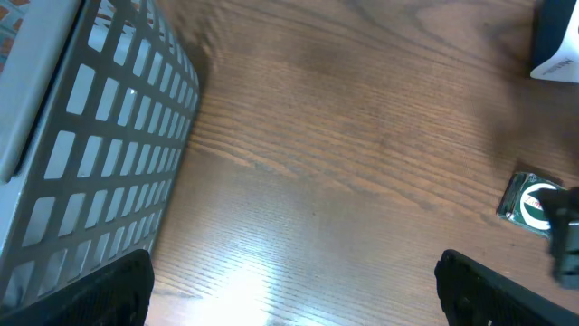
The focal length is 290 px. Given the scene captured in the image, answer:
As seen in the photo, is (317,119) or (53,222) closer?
(53,222)

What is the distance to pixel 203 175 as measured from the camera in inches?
15.12

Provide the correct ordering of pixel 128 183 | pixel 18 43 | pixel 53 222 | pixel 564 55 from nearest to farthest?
pixel 18 43, pixel 53 222, pixel 128 183, pixel 564 55

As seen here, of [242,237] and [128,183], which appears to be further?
[242,237]

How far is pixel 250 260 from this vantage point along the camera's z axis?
37.8 centimetres

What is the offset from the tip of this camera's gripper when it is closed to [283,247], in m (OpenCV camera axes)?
(-0.010, 0.074, 0.283)

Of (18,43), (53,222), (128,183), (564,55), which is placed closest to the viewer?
(18,43)

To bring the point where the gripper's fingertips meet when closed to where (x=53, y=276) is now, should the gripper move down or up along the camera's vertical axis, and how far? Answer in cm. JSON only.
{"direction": "down", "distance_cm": 3.5}

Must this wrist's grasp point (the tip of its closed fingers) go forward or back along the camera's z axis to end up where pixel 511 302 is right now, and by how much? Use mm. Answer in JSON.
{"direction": "back", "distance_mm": 33}

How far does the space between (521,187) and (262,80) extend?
34.8 cm

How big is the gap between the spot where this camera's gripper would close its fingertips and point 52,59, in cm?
14.0

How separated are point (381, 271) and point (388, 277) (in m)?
0.01

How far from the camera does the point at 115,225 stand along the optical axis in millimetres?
239

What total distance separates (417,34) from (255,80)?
0.22 meters

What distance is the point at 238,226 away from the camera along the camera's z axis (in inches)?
14.98

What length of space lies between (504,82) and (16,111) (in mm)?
480

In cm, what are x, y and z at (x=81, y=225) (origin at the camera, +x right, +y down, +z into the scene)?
(-13.8, 4.1, 19.2)

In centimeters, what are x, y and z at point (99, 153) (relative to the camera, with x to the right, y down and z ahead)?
(-12.4, -0.7, 18.8)

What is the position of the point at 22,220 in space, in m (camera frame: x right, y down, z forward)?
(-0.129, 0.027, 0.139)

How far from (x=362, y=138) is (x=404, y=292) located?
205mm

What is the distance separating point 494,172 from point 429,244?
125 mm

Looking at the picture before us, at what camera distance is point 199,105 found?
0.39 metres

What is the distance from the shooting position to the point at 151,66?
0.23 meters

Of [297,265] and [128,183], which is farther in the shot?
[297,265]

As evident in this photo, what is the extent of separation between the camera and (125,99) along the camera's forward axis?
0.21m

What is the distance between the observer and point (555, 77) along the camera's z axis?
1.205 ft

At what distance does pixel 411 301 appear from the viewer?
372 millimetres
